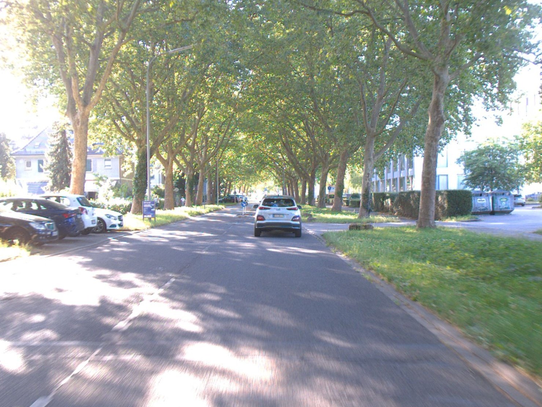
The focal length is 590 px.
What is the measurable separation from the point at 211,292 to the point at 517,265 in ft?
18.4

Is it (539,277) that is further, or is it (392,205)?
(392,205)

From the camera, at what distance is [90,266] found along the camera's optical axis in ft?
42.9

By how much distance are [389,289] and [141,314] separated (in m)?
4.39

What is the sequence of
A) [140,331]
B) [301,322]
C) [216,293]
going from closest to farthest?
[140,331] < [301,322] < [216,293]

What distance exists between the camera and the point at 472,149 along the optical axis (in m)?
76.4

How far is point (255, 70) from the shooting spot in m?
64.1

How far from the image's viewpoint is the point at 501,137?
73.9 m

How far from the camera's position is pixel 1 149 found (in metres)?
74.6

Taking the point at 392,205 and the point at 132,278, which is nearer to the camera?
the point at 132,278

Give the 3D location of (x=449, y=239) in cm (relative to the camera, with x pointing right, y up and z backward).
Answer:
(550, -106, -1814)

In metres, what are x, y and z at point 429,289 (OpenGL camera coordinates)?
(2.45, -1.27, -9.13)

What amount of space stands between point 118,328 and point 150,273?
5.12 meters

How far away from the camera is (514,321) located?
6505 millimetres

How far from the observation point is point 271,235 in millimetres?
23458

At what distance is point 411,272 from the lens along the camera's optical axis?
1108cm

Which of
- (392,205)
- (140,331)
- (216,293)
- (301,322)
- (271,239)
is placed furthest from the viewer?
(392,205)

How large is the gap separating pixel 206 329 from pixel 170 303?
6.03 ft

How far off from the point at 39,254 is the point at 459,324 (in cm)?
1173

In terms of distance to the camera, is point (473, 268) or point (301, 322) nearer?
point (301, 322)

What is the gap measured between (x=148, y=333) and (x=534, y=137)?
189 ft

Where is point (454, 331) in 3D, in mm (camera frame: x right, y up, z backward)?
(2173, -1441, -7008)

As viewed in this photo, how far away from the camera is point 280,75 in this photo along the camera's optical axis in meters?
51.1
